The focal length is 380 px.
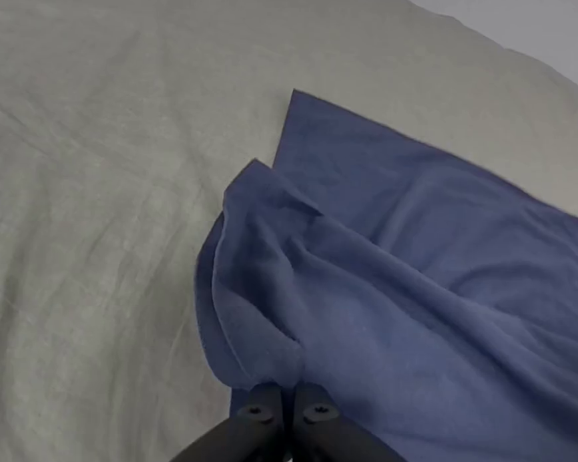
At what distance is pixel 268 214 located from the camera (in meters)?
0.239

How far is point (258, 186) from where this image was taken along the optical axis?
0.830 feet

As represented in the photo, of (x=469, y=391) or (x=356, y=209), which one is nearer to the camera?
(x=469, y=391)

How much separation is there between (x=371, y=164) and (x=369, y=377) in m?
0.182

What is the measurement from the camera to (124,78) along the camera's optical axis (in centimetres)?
30.1

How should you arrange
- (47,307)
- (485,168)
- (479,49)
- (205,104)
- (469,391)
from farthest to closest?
(479,49)
(485,168)
(205,104)
(469,391)
(47,307)

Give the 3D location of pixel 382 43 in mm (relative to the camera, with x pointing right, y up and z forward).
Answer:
(142, 282, 513)

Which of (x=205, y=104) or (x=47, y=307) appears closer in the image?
(x=47, y=307)

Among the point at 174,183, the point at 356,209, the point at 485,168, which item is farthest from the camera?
the point at 485,168

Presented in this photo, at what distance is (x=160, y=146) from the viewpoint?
26.5 cm

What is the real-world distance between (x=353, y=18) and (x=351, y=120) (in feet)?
1.050

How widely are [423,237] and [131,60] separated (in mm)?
307

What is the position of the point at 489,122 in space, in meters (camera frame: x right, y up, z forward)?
(0.272, 0.145, 0.451)

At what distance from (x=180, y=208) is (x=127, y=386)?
0.386 ft

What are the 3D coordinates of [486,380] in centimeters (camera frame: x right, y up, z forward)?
(12.8, -9.8, 21.2)

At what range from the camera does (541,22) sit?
800mm

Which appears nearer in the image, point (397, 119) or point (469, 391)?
point (469, 391)

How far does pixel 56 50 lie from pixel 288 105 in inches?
9.52

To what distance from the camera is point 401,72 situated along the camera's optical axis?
458mm

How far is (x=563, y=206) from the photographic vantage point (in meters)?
0.387

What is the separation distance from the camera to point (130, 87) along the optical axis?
0.295 metres

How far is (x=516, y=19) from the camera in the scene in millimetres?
820

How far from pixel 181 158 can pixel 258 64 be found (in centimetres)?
16.6
